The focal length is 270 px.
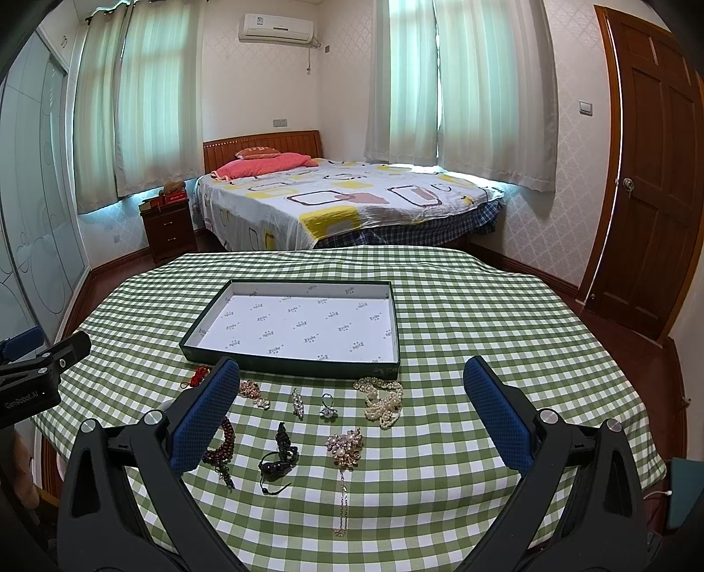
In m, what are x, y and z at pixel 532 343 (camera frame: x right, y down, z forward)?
(0.312, 0.103, 0.387)

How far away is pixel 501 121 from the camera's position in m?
1.281

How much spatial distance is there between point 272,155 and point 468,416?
2.518 m

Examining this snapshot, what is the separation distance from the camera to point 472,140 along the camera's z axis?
149.2 cm

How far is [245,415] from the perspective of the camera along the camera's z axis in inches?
11.46

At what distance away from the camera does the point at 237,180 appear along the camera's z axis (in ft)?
6.067

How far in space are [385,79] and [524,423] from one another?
96.52 inches

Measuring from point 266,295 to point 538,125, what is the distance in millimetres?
1678

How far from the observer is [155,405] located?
281 mm

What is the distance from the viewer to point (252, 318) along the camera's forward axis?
1.529ft

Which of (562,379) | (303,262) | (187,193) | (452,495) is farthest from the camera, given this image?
(187,193)

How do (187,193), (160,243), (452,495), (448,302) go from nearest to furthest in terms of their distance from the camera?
(452,495)
(448,302)
(160,243)
(187,193)

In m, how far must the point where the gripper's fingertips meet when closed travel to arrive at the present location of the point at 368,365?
0.212

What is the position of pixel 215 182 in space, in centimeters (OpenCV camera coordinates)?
(-109.2, -81.1, 187.0)

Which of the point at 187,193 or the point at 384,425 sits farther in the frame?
the point at 187,193

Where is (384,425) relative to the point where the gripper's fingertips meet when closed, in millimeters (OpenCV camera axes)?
(36, 127, 152)

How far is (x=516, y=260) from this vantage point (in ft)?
5.362

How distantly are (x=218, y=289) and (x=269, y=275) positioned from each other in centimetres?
12.5

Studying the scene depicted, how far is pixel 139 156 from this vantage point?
165.1 centimetres

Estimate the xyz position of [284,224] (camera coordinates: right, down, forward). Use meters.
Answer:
(-0.222, -0.193, 0.856)

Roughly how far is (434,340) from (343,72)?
2.909 metres

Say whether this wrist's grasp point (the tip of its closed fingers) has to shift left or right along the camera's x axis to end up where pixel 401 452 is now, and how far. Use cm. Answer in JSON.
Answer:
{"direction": "right", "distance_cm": 5.2}

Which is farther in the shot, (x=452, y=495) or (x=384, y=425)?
(x=384, y=425)

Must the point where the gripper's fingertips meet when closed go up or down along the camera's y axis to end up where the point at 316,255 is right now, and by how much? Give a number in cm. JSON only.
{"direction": "up", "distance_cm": 11.3}

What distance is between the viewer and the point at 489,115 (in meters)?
1.302

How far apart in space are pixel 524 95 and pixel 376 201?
1.246m

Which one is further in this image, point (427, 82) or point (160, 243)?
point (160, 243)
